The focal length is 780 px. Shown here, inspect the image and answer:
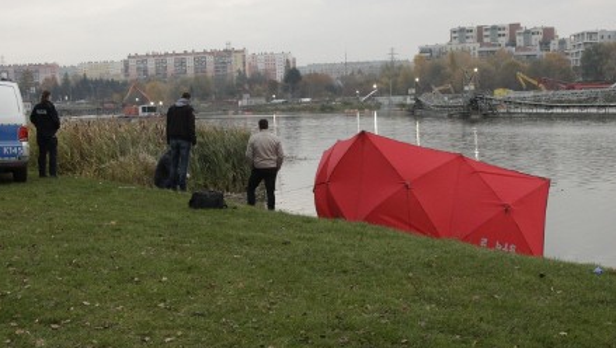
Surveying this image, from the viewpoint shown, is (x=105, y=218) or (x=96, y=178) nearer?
(x=105, y=218)

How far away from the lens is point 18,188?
14.4 metres

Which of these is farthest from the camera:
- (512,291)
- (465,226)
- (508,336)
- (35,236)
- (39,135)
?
(39,135)

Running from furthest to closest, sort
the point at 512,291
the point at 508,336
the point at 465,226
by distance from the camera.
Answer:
the point at 465,226, the point at 512,291, the point at 508,336

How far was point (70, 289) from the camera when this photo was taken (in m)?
7.40

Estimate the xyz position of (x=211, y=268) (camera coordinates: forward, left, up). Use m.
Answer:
(8.30, 1.03, -1.01)

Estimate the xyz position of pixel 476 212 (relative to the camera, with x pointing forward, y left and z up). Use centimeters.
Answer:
(1350, -289, -66)

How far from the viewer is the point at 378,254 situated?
358 inches

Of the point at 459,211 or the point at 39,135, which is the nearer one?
the point at 459,211

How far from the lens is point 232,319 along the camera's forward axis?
666cm

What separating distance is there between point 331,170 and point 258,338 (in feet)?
30.3

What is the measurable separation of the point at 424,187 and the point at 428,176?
258 millimetres

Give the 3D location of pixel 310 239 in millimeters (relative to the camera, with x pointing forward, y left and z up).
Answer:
(10074, -35, -840)

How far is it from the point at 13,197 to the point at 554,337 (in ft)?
32.6

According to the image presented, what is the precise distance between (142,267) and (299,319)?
7.89ft

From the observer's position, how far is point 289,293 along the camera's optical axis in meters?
7.39

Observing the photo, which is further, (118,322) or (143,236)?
(143,236)

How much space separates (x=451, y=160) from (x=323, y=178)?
2779mm

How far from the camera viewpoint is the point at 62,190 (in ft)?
47.9

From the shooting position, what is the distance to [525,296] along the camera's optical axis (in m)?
7.42

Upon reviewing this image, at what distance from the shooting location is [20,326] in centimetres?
644

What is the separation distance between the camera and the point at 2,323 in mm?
6509

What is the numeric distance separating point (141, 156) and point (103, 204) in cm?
763
